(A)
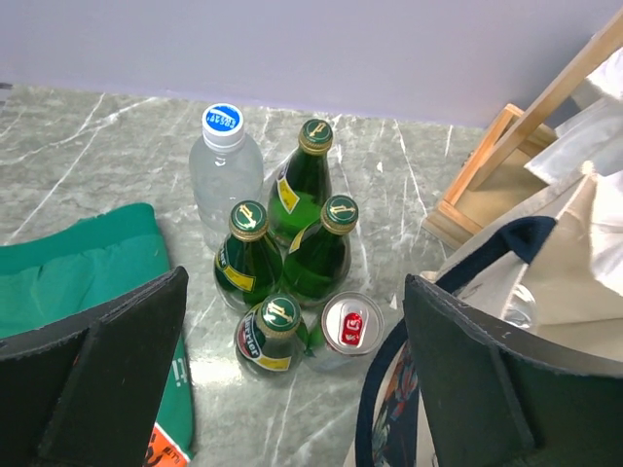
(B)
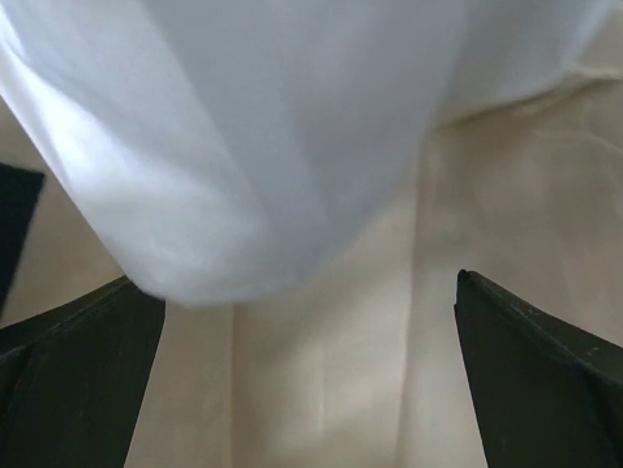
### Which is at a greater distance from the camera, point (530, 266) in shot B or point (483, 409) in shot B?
point (530, 266) in shot B

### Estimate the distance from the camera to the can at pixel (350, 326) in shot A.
12.0 inches

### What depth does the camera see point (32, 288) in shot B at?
4.8 inches

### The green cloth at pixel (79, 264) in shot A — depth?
14.5 inches

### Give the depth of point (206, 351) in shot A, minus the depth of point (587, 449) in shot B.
13.1 inches

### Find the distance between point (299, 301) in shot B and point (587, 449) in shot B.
10.7 inches

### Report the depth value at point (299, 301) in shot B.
13.3 inches

